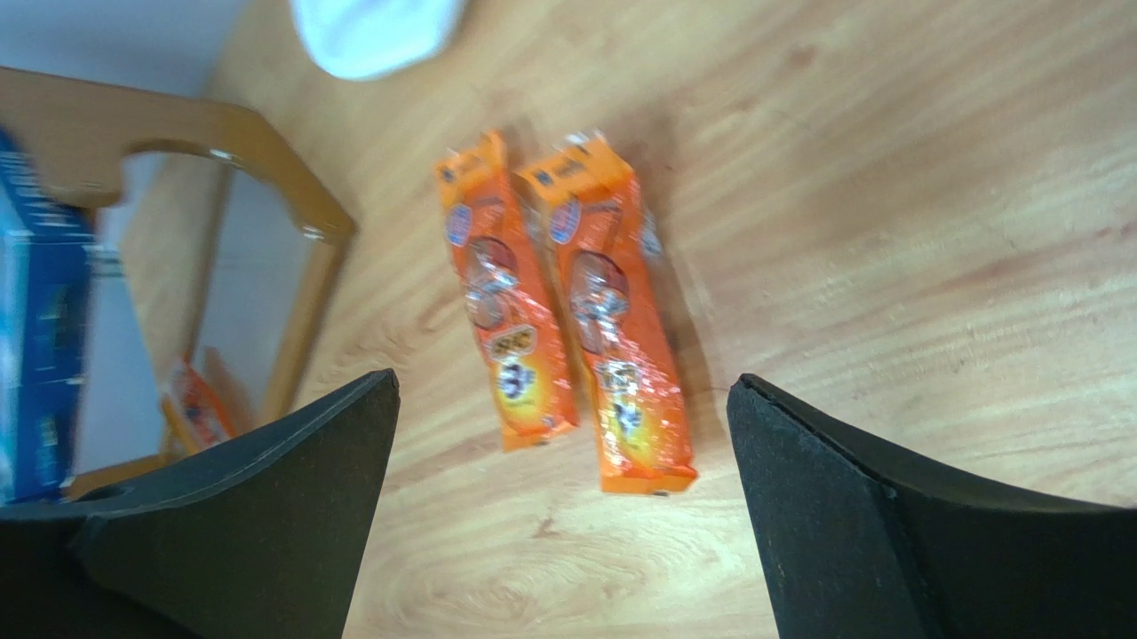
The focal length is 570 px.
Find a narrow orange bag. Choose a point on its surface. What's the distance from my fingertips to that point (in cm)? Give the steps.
Where the fingertips would meet: at (558, 383), depth ≈ 14.9 cm
Narrow orange bag: at (491, 245), depth ≈ 32.4 cm
Forward = object depth − fingertip depth = 32.4 − 14.9 = 17.5 cm
Right of the fingertips ≈ -3.8 cm
Down from the fingertips ≈ -5.8 cm
Straight-line distance = √(forward² + right² + down²) = √(17.5² + (-3.8)² + (-5.8)²) = 18.8 cm
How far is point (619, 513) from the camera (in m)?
0.325
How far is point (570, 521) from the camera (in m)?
0.348
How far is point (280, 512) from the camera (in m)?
0.090
